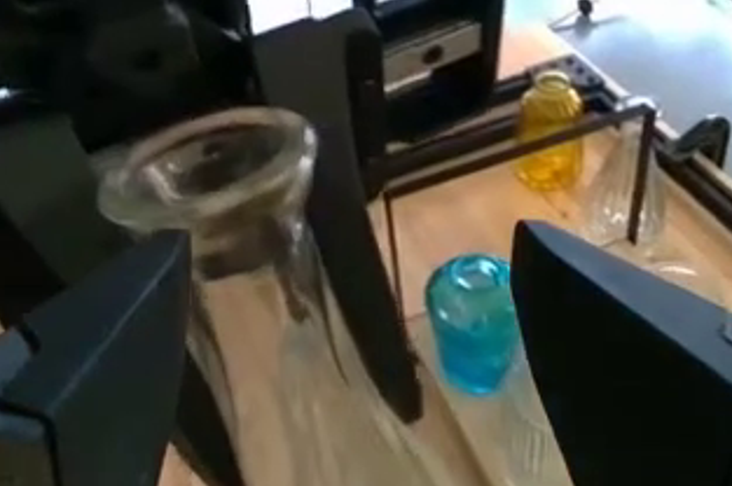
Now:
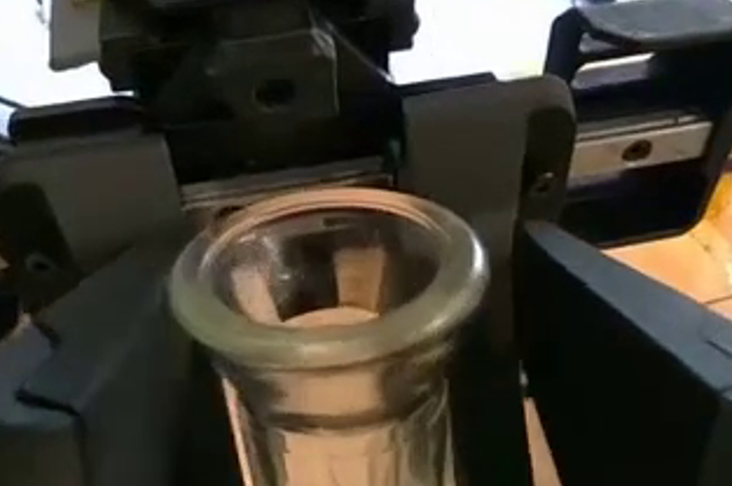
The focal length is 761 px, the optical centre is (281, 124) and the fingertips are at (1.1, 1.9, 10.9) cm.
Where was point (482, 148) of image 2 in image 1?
[315, 70]
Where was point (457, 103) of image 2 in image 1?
[291, 37]
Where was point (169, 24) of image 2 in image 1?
[44, 27]
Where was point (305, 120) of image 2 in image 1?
[174, 77]
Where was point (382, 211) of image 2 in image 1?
[243, 125]
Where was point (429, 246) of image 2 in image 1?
[279, 137]
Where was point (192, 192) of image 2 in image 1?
[98, 157]
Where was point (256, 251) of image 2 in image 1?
[156, 177]
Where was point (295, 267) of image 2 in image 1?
[188, 188]
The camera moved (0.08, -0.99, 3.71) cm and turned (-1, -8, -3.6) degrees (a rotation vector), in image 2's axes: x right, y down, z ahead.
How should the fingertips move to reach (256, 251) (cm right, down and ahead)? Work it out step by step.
In image 1: (156, 177)
Lens distortion: small
With the camera's turn undone = (156, 177) rotated by (1, 8, 3.6) degrees = (261, 159)
Shift in y = 159 - 251 = -92 px
Pixels from centre = 159 - 124 = 35 px
Depth = (focal length * move down - pixels from centre * move ahead) / shift = (761 * (-0.99) - 35 * 3.71) / (-92) = (-753.39 - 129.85) / (-92) = -883.24 / (-92) = 9.6 cm
Right of the camera = (x - centre x) * depth / focal length = (256 - 281) * 9.6 / 761 = -0.3 cm
Down from the camera = (y - centre y) * depth / focal length = (251 - 124) * 9.6 / 761 = 1.6 cm
Offset = (right, down, depth) - fingertips = (-0.3, 1.6, 9.6) - (1.1, 1.9, 10.9) = (-1.4, -0.3, -1.3) cm
Between the fingers? yes
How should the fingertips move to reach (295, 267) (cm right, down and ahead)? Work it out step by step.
In image 1: (188, 188)
Lens distortion: small
With the camera's turn undone = (188, 188) rotated by (1, 8, 3.6) degrees = (291, 172)
Shift in y = 172 - 267 = -95 px
Pixels from centre = 172 - 124 = 48 px
Depth = (focal length * move down - pixels from centre * move ahead) / shift = (761 * (-0.99) - 48 * 3.71) / (-95) = (-753.39 - 178.08) / (-95) = -931.47 / (-95) = 9.8 cm
Right of the camera = (x - centre x) * depth / focal length = (295 - 281) * 9.8 / 761 = 0.2 cm
Down from the camera = (y - centre y) * depth / focal length = (267 - 124) * 9.8 / 761 = 1.8 cm
Offset = (right, down, depth) - fingertips = (0.2, 1.8, 9.8) - (1.1, 1.9, 10.9) = (-0.9, -0.1, -1.1) cm
Between the fingers? yes
